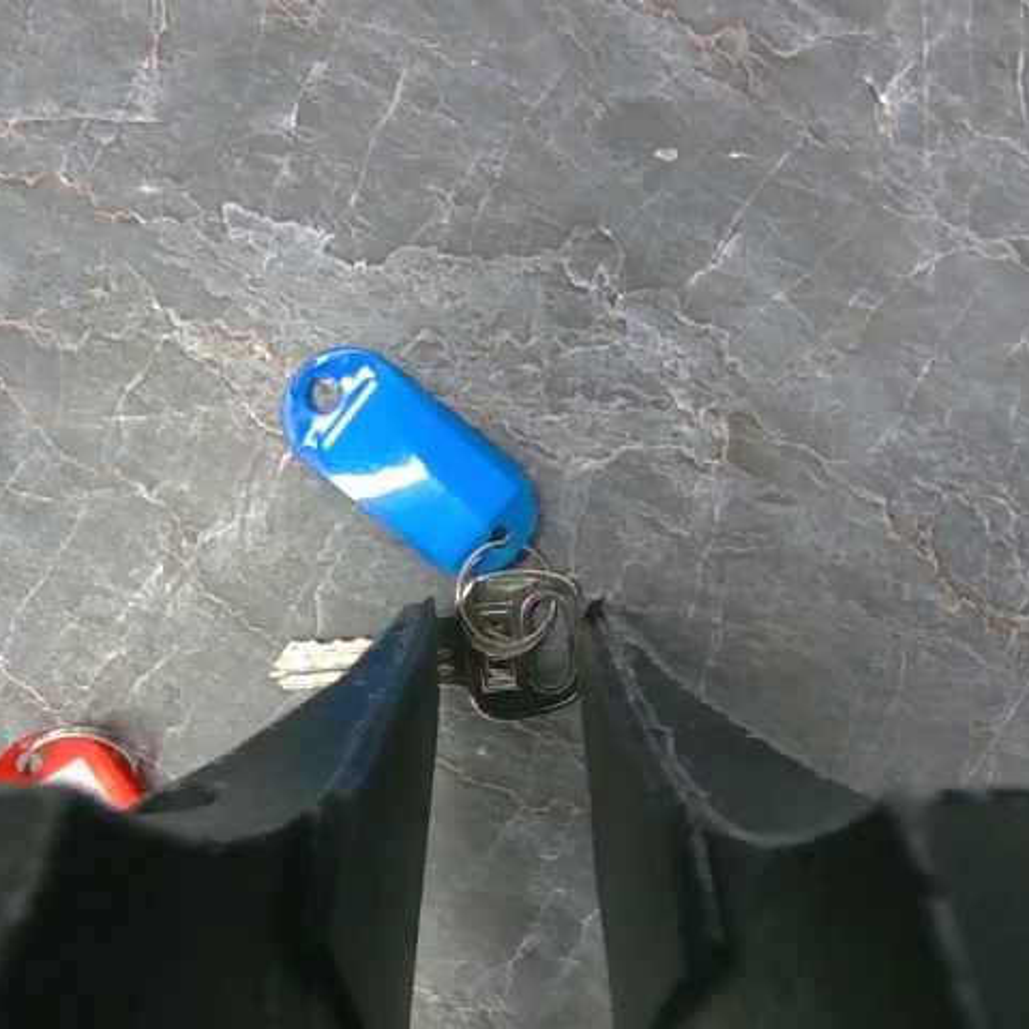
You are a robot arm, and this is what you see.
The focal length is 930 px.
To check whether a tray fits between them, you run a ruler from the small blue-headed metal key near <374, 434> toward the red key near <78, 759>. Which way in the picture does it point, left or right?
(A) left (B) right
A
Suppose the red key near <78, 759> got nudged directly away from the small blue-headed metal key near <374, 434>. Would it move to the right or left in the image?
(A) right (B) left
B
